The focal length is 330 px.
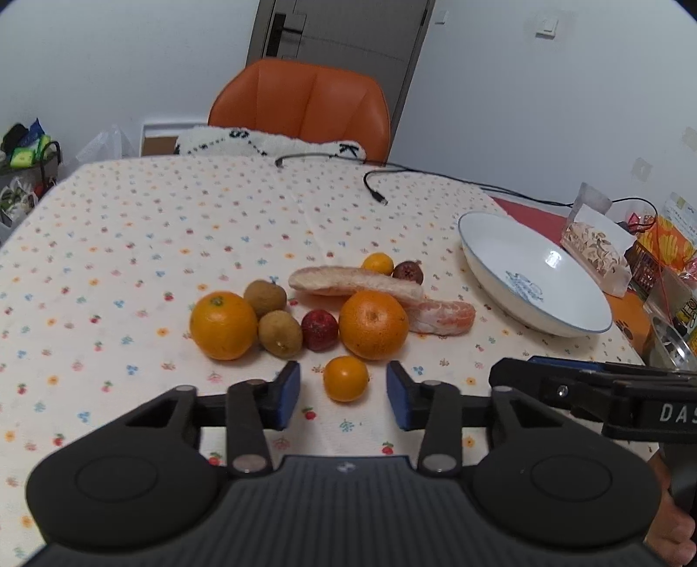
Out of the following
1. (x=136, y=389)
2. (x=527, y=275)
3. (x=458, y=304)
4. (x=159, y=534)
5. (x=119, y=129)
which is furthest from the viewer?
(x=119, y=129)

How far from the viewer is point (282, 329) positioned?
0.588 feet

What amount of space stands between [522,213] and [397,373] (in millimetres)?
602

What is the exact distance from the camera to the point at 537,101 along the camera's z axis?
0.857 m

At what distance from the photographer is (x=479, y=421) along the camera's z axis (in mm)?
93

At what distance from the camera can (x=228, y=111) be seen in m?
0.706

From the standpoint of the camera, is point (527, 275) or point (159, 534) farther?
point (527, 275)

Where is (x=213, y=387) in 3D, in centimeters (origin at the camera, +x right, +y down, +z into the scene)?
(-7.3, 5.3, 16.3)

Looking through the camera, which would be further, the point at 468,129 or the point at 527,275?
the point at 468,129

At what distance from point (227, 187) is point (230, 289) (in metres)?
0.184

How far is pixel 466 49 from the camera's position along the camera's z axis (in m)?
1.105

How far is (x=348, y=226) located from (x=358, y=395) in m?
0.205

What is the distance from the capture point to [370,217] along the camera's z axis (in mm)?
368

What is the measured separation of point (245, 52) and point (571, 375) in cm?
171.0

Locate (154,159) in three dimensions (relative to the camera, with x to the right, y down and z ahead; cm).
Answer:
(-28.0, -19.3, 38.7)

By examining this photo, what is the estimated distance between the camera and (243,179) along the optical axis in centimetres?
37.8

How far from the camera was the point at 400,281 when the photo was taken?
217mm

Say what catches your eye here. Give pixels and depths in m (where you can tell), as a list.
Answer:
- small orange (345, 377): 0.168 m
- orange chair (301, 109): 0.788 m
- dark red fruit (408, 271)
- black cable (375, 192)
